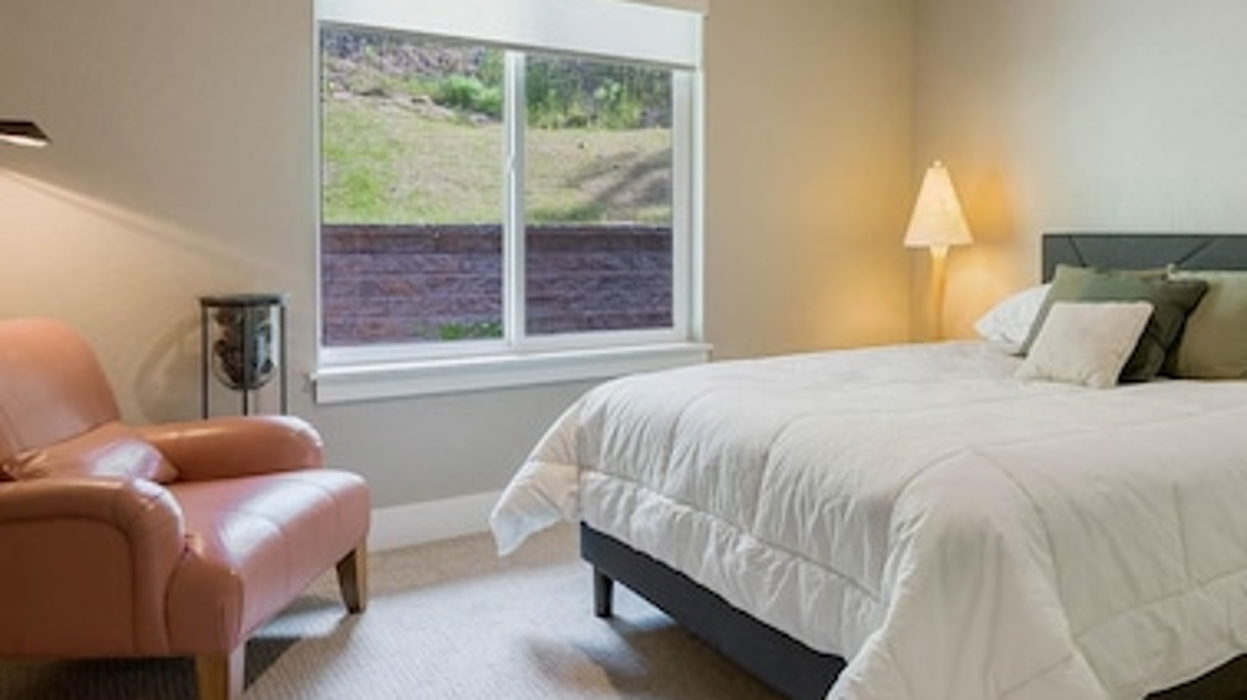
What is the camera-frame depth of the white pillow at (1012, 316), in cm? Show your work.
Edges: (1045, 284), (1007, 354)
Real size across the view ≈ 28.9 cm
Apparent size = √((1045 − 1007)² + (354 − 284)²) = 80 px
Focal length ≈ 960 px
Distance from the camera = focal length × real size ÷ apparent size = 960 × 28.9 ÷ 80 = 346.8 cm
